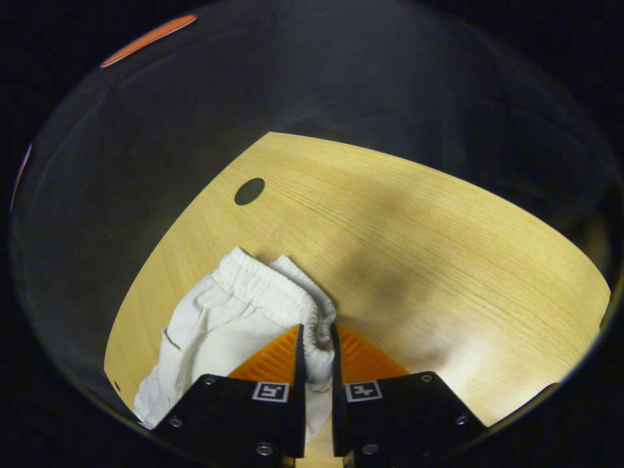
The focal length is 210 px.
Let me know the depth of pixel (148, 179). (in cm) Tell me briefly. Estimated at 29.4 centimeters.
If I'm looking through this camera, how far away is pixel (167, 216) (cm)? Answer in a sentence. It's 37.8 centimeters away.
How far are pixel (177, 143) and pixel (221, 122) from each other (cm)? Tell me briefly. Looks like 9.9 centimeters.
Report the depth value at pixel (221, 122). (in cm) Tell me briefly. Close to 33.0 centimeters.
